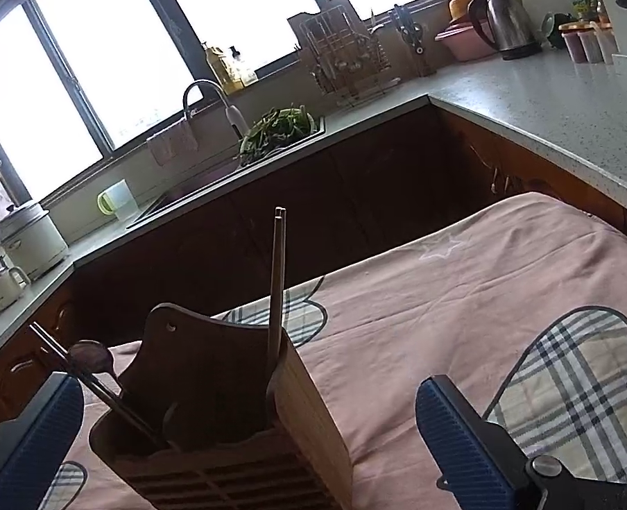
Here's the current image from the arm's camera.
What's the 3D distance the spot at [336, 80] to the spot at [268, 284], in m? Reply in plain English.

It comes to 0.81 meters.

What depth would a depth sensor at the camera report for the spot at [41, 70], in m? Reply in plain English.

Close to 1.84 meters.

the depth at the spot at [483, 483], in m? Reply in plain English.

Close to 0.08 meters.

From this vantage point, how far off is the spot at [121, 143], in m? Reply in plain English.

Estimated at 2.05 meters.

How much extra depth does the spot at [94, 102] have over the spot at [268, 284], in m? Reply in plain English.

by 0.45 meters

